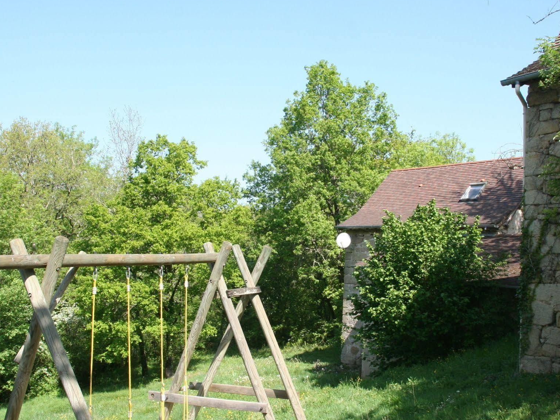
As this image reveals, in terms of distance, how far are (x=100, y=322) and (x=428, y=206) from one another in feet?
37.7

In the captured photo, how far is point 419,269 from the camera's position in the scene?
10758 millimetres

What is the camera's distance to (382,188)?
17.2 meters

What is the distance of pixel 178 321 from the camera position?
1940cm

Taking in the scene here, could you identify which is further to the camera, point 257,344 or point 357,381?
point 257,344

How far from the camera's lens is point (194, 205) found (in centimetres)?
1970

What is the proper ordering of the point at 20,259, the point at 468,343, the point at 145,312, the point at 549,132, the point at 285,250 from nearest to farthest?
1. the point at 20,259
2. the point at 549,132
3. the point at 468,343
4. the point at 145,312
5. the point at 285,250

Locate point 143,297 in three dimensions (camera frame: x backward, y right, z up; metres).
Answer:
(-17.70, -4.44, -2.85)

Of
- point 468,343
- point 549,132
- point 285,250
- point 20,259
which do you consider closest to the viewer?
point 20,259

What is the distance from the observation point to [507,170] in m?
14.9

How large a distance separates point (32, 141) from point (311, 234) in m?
14.2

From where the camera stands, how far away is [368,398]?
8.49m

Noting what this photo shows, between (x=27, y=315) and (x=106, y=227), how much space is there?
4227 mm

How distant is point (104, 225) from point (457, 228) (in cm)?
1175

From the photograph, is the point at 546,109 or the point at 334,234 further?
the point at 334,234

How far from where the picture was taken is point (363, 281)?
11682mm

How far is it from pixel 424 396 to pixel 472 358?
6.56 ft

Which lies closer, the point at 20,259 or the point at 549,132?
the point at 20,259

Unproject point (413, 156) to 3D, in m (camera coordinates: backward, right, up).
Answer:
(-25.52, 6.46, 2.56)

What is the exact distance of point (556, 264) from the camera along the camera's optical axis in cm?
773

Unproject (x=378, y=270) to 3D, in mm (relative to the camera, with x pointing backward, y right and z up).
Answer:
(-11093, 2062, -1256)

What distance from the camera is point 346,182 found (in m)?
20.9

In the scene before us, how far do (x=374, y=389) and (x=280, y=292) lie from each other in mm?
16298
